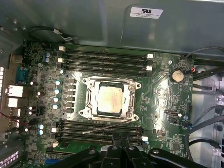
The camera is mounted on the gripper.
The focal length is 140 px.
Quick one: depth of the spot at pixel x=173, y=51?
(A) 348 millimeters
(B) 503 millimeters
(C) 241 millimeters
C
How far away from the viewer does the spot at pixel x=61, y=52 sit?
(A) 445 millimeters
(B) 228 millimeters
B
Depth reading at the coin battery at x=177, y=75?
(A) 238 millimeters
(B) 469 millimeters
A
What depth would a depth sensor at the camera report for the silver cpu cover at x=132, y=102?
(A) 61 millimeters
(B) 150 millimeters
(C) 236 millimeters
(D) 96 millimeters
C
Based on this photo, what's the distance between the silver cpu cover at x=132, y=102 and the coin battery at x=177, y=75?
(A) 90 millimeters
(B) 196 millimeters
A
